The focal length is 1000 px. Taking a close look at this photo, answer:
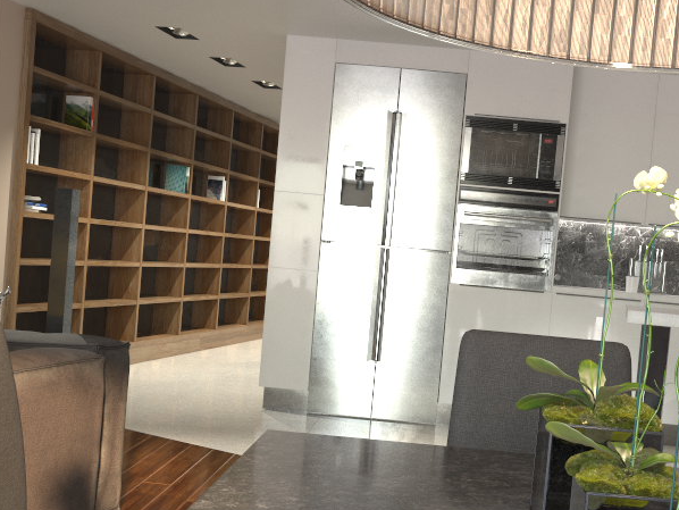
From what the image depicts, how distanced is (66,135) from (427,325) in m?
3.14

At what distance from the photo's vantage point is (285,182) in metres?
6.73

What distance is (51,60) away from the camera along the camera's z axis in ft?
24.7

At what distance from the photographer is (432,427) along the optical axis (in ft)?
21.4

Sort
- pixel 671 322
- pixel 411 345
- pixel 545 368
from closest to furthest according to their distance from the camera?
pixel 545 368 → pixel 671 322 → pixel 411 345

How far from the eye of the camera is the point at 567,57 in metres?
1.45

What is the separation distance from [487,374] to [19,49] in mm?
5400

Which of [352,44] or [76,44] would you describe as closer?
[352,44]

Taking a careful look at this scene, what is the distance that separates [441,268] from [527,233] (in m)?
0.62

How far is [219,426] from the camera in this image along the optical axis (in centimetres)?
598

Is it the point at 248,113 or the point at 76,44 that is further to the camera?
the point at 248,113

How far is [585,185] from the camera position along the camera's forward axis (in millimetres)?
6777

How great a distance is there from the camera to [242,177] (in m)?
10.8

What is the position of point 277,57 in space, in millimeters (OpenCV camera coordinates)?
(-451, -1467, 7576)

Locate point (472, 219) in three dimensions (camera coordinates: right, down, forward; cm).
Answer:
(89, -23, 660)

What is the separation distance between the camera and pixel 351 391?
668 cm

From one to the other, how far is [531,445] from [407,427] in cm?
442

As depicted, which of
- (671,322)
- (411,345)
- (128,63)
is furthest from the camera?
(128,63)

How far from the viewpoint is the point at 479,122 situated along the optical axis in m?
6.61

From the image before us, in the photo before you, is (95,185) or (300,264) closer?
(300,264)

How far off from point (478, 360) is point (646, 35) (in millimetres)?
1001

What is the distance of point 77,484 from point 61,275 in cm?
116

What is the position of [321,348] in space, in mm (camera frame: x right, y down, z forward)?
(-115, 626, 6708)
